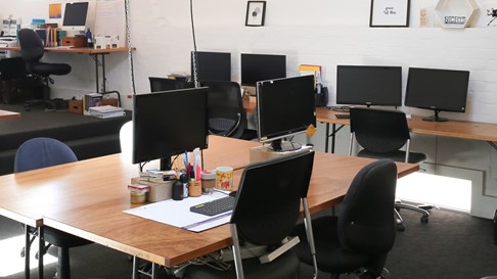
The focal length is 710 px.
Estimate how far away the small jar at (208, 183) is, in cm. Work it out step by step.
Edge pixels: (208, 170), (208, 192)
True size ~ 10.0 cm
Size in pixels = 192 - 170 = 22 px
Depth = focal length * true size / size in pixels = 710 * 10.0 / 22 = 322.7 cm
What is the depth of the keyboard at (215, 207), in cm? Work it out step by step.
Edge pixels: (190, 211), (235, 198)
True size ~ 19.5 cm
Size in pixels = sqrt((235 - 190)**2 + (211 - 198)**2) = 47 px
Depth = focal length * true size / size in pixels = 710 * 19.5 / 47 = 294.6 cm
